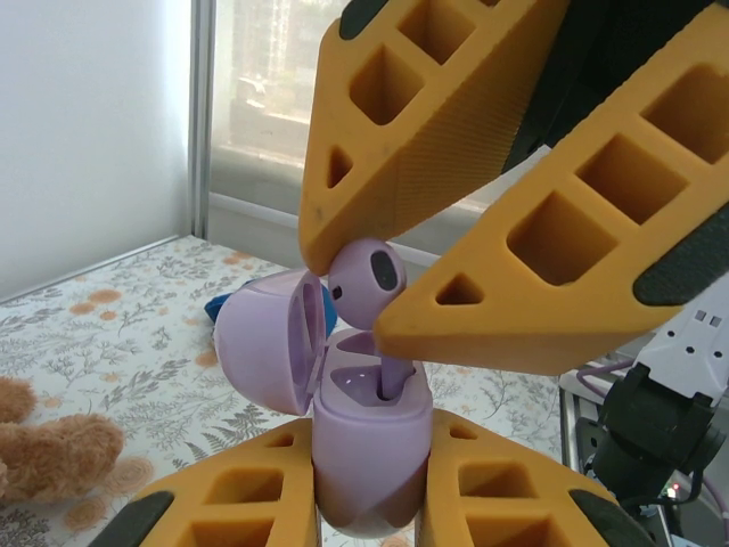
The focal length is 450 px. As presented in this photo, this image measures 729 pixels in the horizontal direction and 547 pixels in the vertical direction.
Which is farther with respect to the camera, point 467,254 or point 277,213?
point 277,213

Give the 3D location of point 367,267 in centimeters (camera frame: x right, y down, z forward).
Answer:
(0.1, -0.1, 7.1)

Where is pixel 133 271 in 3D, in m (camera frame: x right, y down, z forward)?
(-0.362, -0.003, 0.715)

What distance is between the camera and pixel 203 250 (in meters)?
0.834

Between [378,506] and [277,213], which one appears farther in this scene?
[277,213]

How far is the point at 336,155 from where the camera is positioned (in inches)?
2.85

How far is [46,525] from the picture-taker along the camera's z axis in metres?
0.336

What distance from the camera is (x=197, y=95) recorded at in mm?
821

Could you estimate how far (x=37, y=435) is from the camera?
1.084 ft

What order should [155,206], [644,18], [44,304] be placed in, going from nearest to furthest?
[644,18] < [44,304] < [155,206]

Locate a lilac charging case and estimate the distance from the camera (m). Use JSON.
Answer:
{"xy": [371, 484], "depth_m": 0.067}

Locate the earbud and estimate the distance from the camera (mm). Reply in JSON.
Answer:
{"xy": [362, 279], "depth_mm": 71}

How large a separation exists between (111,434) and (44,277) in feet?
1.456

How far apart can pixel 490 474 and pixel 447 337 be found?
0.088 feet

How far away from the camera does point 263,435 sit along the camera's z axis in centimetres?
8.2

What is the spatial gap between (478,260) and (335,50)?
0.043 metres

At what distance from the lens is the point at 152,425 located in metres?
0.440

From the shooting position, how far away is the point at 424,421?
6.9 centimetres

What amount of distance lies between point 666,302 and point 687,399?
40.8 cm
